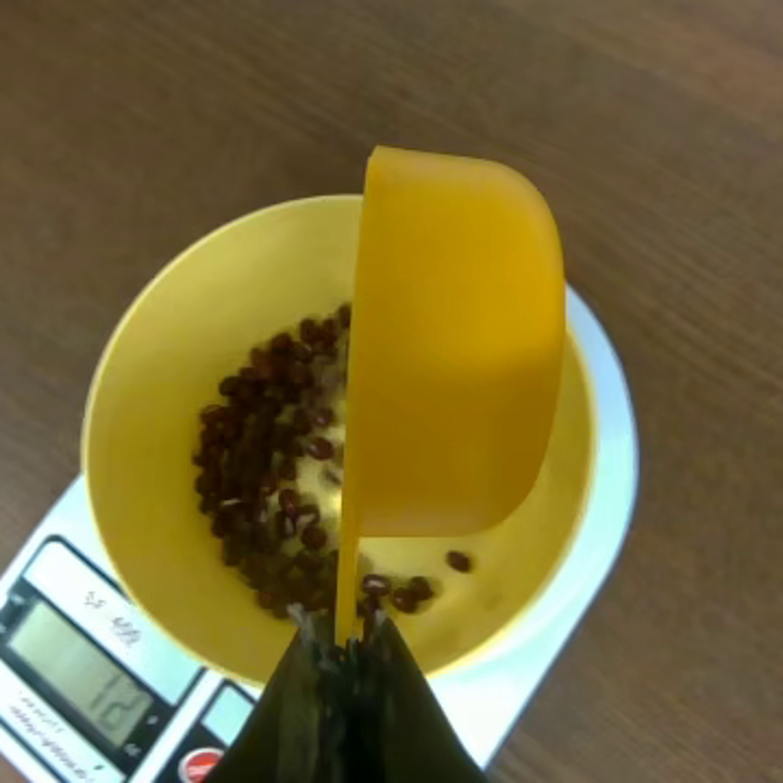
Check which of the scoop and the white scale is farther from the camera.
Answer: the white scale
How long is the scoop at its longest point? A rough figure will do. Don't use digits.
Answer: sixty-one millimetres
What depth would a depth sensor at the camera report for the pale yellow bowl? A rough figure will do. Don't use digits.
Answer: one hundred ninety-eight millimetres
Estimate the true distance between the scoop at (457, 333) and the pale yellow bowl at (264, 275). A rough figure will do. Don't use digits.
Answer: one hundred seven millimetres
